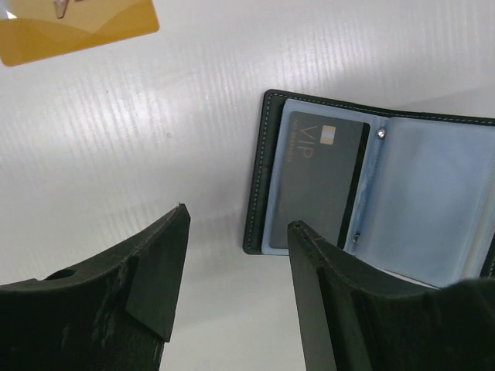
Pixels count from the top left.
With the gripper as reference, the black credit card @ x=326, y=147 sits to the right.
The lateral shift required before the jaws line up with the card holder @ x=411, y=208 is 0.105 metres to the right.
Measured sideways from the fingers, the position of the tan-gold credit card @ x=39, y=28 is 0.106 metres to the left.
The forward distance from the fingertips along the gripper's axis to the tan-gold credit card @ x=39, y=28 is 0.087 metres.
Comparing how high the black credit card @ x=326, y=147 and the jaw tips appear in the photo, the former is higher.
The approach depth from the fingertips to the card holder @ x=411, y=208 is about 0.027 metres.
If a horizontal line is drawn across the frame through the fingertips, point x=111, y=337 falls below it.
